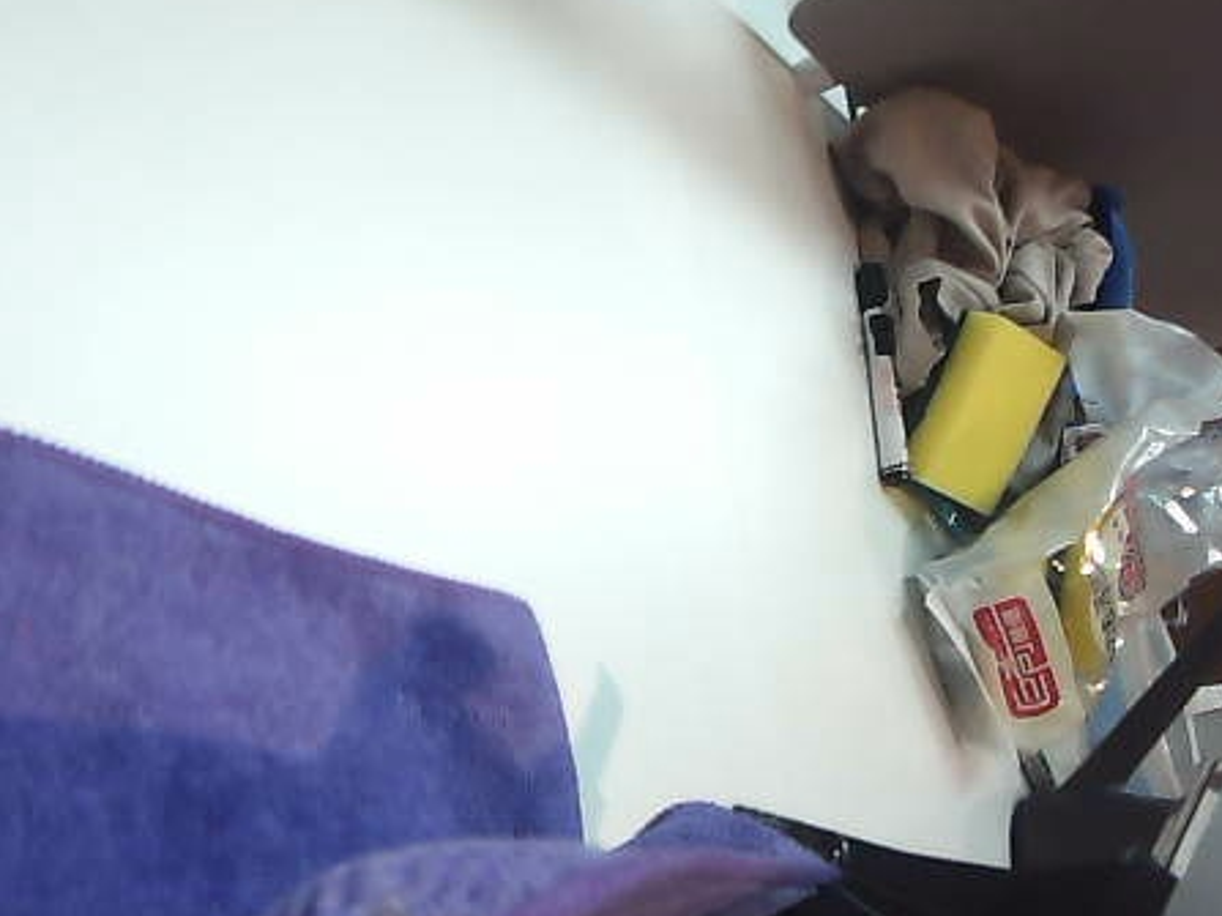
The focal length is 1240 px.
Roughly how long would you say the yellow sponge at (1001, 375) is? Reply in plain English.

The physical length of the yellow sponge at (1001, 375) comes to roughly 3.9 inches.

Say the depth of the yellow sponge at (1001, 375). Reply in plain English.

The scene depth at the yellow sponge at (1001, 375) is 27.7 inches.

